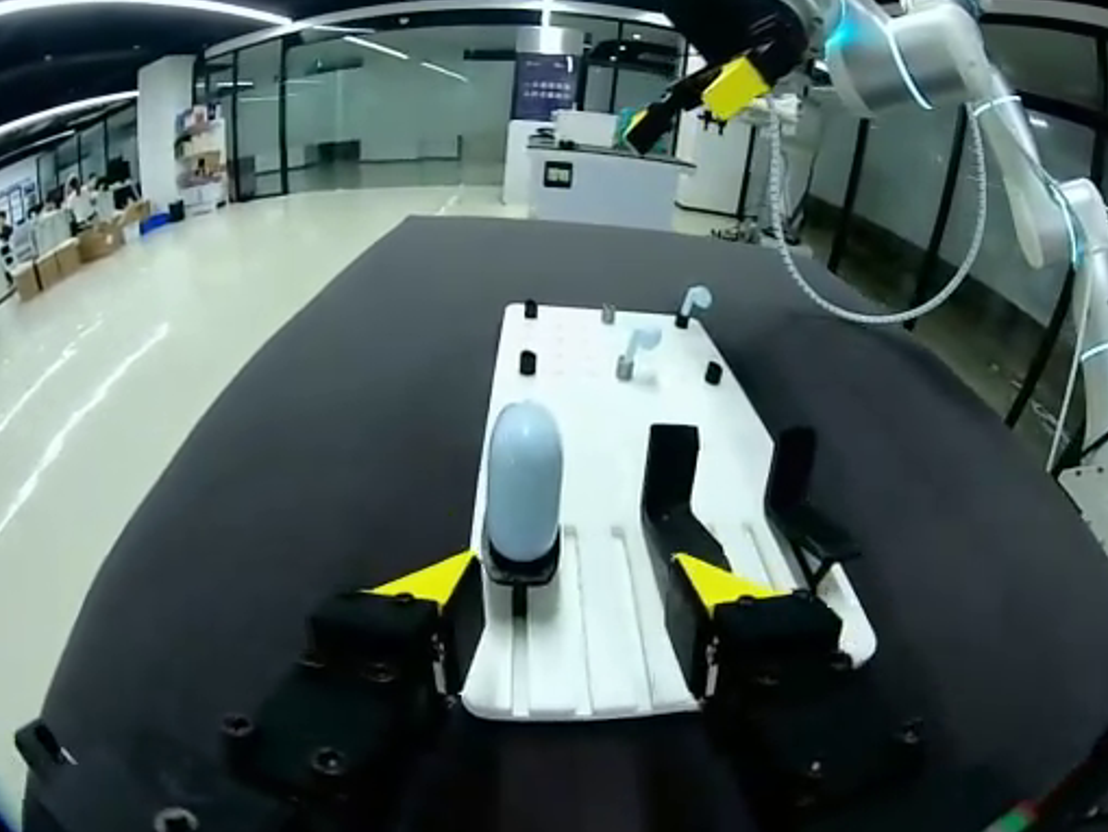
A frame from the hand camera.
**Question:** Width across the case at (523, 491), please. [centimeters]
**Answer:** 2.3 cm

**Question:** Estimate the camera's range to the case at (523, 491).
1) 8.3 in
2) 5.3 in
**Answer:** 2

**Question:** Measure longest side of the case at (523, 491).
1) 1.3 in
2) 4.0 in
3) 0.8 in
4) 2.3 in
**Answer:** 4

